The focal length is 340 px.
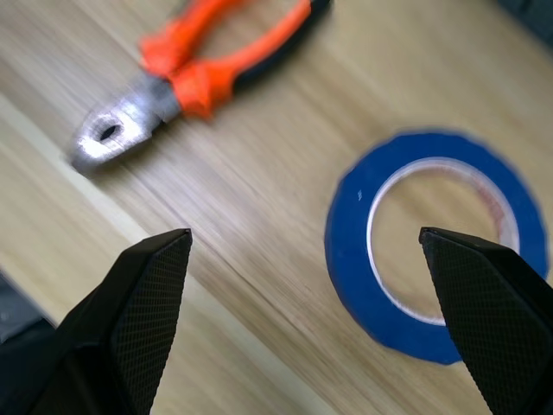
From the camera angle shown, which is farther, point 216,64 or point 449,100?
point 449,100

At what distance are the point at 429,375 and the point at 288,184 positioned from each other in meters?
0.115

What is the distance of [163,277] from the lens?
78 mm

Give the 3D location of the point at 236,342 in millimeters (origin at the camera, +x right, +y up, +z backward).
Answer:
(-16, -62, -154)

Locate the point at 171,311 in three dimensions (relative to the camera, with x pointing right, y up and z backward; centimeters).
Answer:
(-2.4, -2.5, -8.1)

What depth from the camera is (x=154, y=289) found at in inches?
2.84

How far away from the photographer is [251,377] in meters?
0.153

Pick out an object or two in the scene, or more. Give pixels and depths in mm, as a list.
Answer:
- blue tape (390, 318): 164 mm

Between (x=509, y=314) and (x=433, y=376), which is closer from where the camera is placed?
(x=509, y=314)

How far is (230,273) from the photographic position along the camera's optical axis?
0.520 ft

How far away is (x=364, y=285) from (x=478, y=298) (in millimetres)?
93

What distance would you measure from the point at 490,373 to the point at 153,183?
14.3 cm

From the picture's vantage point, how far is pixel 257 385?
0.503ft

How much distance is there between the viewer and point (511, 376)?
2.51 inches

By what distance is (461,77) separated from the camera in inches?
7.82

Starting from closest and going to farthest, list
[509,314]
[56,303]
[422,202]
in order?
[509,314] → [56,303] → [422,202]

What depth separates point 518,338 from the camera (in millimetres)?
62

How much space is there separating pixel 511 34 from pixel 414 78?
7.9cm
